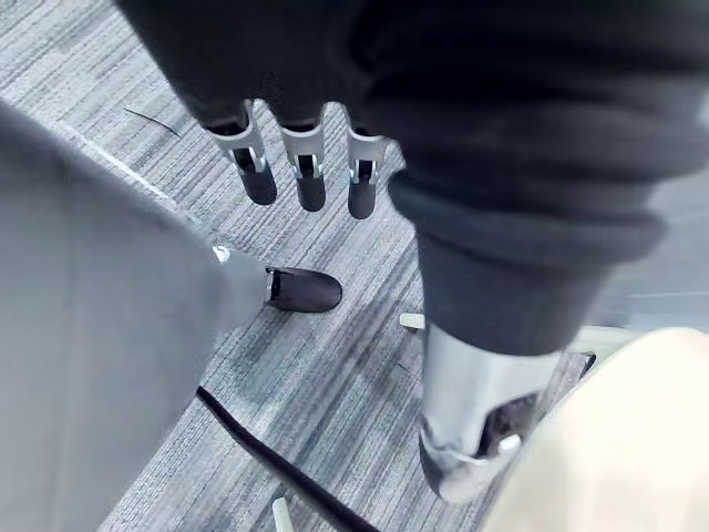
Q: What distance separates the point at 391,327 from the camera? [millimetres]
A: Approx. 600 mm
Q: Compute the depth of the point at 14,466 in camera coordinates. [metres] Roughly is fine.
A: Approx. 0.11 m
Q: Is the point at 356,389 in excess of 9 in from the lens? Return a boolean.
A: True
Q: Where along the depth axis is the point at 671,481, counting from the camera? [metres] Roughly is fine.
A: Approx. 0.17 m
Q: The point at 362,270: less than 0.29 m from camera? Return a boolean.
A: False
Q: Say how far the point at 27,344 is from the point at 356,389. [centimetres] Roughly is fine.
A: Approx. 50 cm
